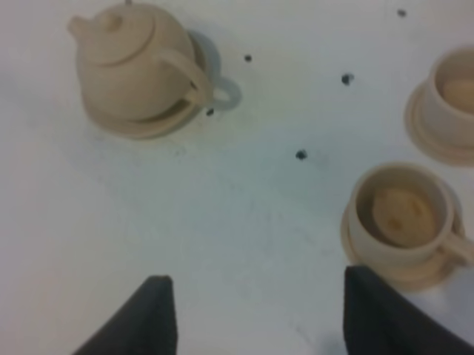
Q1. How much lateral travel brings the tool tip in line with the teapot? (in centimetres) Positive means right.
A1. -8

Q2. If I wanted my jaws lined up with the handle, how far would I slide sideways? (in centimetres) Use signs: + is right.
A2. -4

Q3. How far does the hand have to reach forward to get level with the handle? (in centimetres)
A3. 21

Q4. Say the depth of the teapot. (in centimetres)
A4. 31

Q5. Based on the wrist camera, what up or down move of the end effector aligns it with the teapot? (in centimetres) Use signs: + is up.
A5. +3

